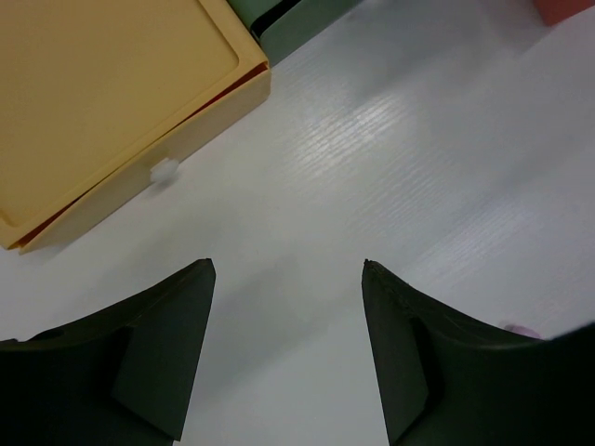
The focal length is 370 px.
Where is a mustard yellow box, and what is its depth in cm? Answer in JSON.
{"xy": [116, 87], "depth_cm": 20.3}
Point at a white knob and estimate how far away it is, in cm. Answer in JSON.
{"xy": [164, 171], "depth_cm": 23.5}
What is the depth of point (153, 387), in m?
0.091
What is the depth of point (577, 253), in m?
0.306
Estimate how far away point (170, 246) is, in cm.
28.5
